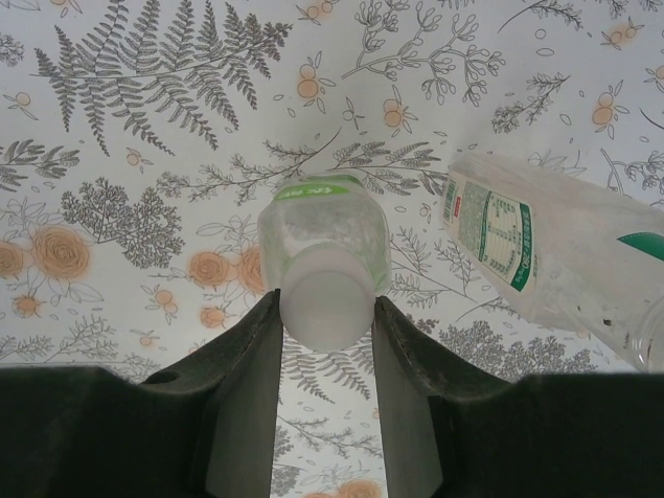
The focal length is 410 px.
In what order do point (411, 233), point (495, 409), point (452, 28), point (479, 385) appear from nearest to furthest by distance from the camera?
point (495, 409)
point (479, 385)
point (452, 28)
point (411, 233)

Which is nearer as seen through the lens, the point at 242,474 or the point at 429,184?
the point at 242,474

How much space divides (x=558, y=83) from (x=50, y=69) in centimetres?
32.2

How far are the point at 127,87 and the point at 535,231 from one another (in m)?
0.25

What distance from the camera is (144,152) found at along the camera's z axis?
27.2 centimetres

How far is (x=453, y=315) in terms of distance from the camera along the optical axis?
0.32 metres

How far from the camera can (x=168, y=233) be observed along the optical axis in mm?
291

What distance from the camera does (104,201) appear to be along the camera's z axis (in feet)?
0.93

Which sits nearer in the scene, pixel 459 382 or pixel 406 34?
pixel 459 382

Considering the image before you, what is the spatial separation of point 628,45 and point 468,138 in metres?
0.11

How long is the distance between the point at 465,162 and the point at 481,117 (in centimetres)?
3.4

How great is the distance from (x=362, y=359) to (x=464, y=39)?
239 millimetres

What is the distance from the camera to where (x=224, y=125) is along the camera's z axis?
267mm

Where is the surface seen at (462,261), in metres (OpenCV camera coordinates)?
(0.096, 0.009, 0.303)

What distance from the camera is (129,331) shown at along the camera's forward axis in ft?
1.04

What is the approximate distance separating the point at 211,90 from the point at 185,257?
11.7 cm

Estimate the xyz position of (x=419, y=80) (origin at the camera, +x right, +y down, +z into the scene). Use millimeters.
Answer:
(56, -107, 260)

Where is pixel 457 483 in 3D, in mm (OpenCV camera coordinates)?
(19, 35, 61)

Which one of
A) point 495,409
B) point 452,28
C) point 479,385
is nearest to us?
point 495,409

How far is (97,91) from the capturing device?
10.19 inches

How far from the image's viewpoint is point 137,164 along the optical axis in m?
0.28

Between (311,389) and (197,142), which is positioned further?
(311,389)

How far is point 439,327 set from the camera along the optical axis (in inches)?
12.64
